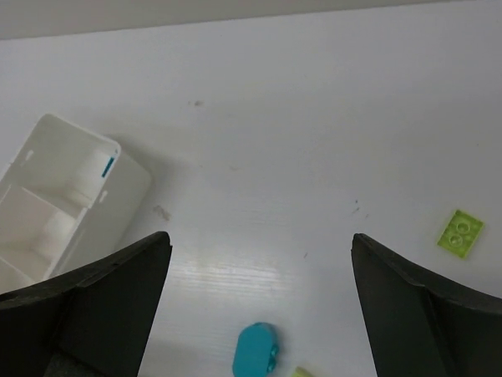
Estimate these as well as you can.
1. How far is the lime green brick at (x=460, y=234) displaced sideways from the gripper fingers?
right: 20.9 cm
2. how far ahead along the gripper direction is the lime green brick at (x=460, y=234)
11.7 cm
